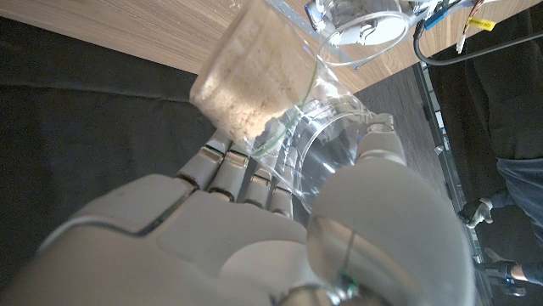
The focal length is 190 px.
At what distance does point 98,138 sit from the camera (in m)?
0.346

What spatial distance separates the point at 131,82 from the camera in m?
0.399

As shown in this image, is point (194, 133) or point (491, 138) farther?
point (491, 138)

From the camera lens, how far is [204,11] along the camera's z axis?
0.345 m

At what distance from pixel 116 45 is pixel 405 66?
2.951 feet

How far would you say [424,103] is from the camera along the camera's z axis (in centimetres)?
173.2

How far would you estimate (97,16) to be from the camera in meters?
0.314

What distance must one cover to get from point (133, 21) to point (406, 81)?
2084 mm

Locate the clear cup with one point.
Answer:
(361, 20)

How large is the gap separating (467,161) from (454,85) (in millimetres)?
580

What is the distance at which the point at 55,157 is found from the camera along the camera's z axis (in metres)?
0.307

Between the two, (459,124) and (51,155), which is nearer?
(51,155)

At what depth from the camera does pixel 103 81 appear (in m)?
0.366

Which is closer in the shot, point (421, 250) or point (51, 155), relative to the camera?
point (421, 250)

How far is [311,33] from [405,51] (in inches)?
15.48

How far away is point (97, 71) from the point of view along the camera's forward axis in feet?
1.188

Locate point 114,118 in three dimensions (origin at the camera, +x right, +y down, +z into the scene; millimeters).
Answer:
(-312, -74, 366)

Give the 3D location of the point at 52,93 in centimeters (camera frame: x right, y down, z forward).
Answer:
(-37.4, -10.3, 31.7)
